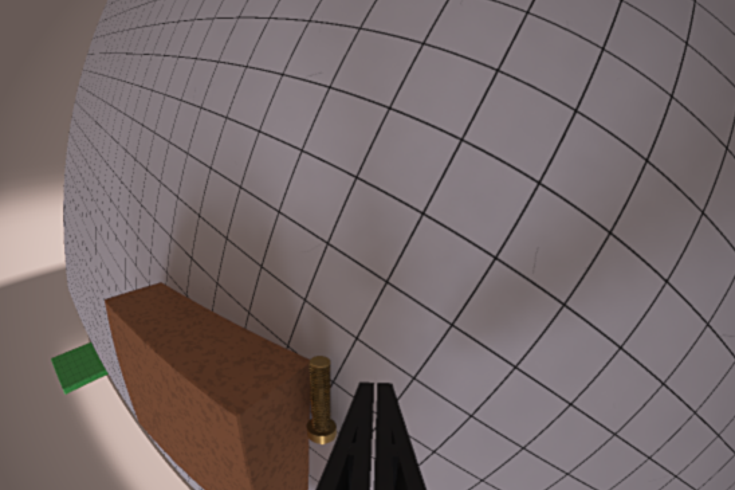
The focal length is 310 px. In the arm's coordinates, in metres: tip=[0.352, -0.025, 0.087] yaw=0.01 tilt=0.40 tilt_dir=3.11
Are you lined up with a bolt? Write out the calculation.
Bolt: pixel (321, 402)
Going straight down, the gripper lands at: (397, 370)
Gap right in the image ≈ -0.026 m
Gap up in the image ≈ -0.017 m
Image right, in the arm's axes = (cos(yaw), sin(yaw)) = (cos(0.01), sin(0.01)) = (1.000, 0.010)
Image up, in the arm's axes = (-sin(yaw), cos(yaw)) = (-0.010, 1.000)
Move = gap right · image right + gap up · image up = -0.026 · (1.000, 0.010) + (-0.017) · (-0.010, 1.000) = (-0.026, -0.017) m
New position = tip + move = (0.352, -0.025) + (-0.026, -0.017) = (0.326, -0.042) m
Length of the move = √((-0.026)² + (-0.017)²) = 0.031 m
Lined up (within 0.02 m)? 0.031 ≥ 0.02, so no
